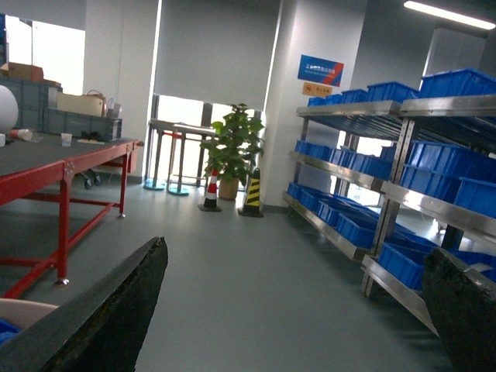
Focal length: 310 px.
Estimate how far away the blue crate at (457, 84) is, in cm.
170.5
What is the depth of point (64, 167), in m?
1.786
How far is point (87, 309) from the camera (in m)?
0.069
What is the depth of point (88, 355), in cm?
6.7
